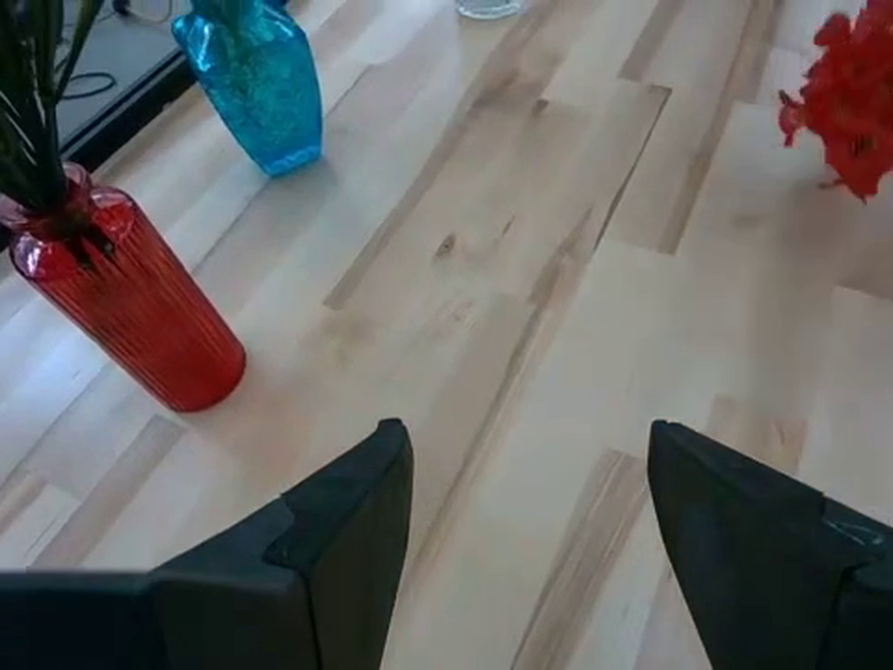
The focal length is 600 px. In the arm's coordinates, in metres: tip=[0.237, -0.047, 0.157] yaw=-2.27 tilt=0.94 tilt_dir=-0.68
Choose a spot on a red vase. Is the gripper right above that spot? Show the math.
Red vase: pixel (129, 296)
Going straight down, the gripper lands at: (516, 615)
Offset right in the image ~ -0.157 m
Offset up in the image ~ 0.108 m
Image right, in the arm's axes = (cos(yaw), sin(yaw)) = (cos(-2.27), sin(-2.27)) = (-0.644, -0.765)
Image up, in the arm's axes = (-sin(yaw), cos(yaw)) = (0.765, -0.644)
Move = offset right * image right + offset up * image up = -0.157 * (-0.644, -0.765) + 0.108 * (0.765, -0.644) = (0.184, 0.051) m
Goal = tip + move = (0.237, -0.047) + (0.184, 0.051) = (0.421, 0.004) m
Distance to move = sqrt(0.184**2 + 0.051**2) = 0.191 m
Lined up (within 0.02 m)? 0.191 >= 0.02, so no
